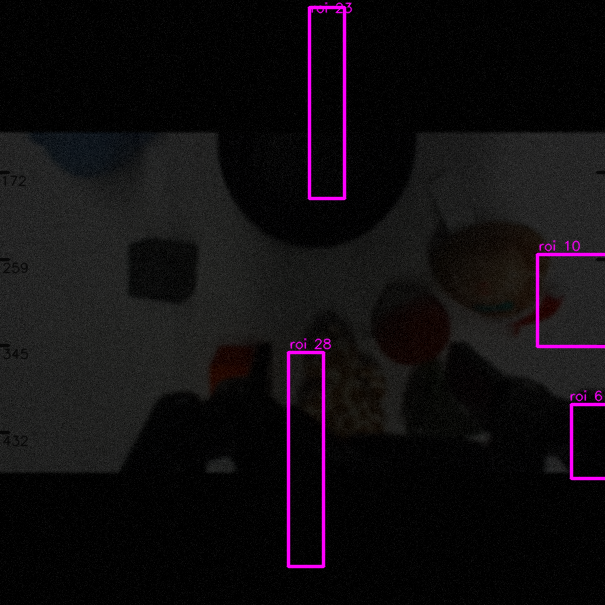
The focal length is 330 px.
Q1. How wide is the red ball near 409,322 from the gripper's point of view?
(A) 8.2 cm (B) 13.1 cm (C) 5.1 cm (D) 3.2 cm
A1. (A)

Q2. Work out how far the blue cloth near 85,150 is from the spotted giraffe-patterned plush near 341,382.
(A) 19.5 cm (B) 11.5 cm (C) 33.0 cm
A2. (C)

